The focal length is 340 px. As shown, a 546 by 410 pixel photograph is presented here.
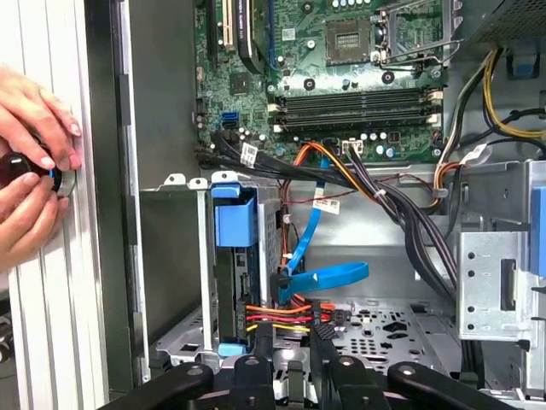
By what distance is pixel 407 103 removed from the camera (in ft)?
1.026

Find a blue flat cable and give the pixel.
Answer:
(328, 275)

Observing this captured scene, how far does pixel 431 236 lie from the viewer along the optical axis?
0.815 ft

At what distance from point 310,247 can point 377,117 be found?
14.8 centimetres

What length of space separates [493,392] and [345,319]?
144 mm

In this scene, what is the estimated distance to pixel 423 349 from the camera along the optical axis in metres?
0.258

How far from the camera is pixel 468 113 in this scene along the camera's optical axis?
0.318 m

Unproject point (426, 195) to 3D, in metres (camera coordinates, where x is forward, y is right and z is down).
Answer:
(0.330, 0.153, -0.013)

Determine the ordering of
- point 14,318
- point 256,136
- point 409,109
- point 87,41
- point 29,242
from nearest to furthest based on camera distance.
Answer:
point 87,41, point 409,109, point 256,136, point 29,242, point 14,318

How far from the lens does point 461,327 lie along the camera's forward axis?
0.188m

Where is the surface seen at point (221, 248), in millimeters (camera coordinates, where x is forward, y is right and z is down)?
(222, -32, 26)

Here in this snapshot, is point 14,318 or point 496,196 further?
point 14,318

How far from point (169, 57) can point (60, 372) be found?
424mm

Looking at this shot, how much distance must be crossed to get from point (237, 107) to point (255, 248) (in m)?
0.185

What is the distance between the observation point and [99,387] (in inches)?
17.06

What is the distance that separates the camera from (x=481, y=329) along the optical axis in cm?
18.6

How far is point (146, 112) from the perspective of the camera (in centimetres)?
25.2

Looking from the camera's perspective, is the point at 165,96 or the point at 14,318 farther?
the point at 14,318
